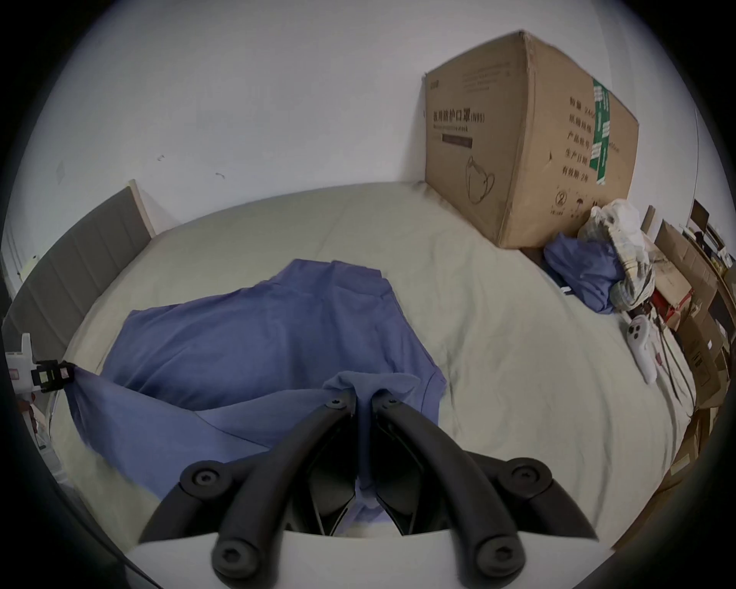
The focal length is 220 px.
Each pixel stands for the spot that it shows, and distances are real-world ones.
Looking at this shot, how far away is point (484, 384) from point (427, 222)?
1.369 feet

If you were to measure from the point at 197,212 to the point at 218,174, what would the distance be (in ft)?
0.802

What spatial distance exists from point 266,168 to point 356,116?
43.7 cm

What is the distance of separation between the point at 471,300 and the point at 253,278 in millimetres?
389

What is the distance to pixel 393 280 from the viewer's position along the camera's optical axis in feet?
1.165

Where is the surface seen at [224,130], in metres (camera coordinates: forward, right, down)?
(0.620, -0.618, -0.709)

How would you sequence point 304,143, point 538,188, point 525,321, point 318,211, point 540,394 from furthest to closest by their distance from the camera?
point 304,143, point 318,211, point 538,188, point 525,321, point 540,394

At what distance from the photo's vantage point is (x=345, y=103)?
64.0 cm

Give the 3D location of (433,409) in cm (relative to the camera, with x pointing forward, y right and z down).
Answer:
(19.5, 6.6, 11.6)

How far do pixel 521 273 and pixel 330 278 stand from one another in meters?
0.355

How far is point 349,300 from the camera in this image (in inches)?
11.68

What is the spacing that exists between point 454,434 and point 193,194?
1.296 meters

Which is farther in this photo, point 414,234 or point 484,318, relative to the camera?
point 414,234

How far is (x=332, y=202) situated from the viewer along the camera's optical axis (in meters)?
0.672

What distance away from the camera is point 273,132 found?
68.0 centimetres

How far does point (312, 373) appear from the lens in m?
0.234

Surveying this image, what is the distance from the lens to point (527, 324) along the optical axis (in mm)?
266

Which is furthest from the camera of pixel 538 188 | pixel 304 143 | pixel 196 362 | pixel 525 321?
pixel 304 143

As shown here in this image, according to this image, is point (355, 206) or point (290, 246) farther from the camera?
point (355, 206)

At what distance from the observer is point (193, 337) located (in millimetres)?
272

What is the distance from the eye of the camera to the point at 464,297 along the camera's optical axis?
0.316m

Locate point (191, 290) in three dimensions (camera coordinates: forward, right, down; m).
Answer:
(0.377, -0.388, -0.011)

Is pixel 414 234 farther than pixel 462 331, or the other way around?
pixel 414 234
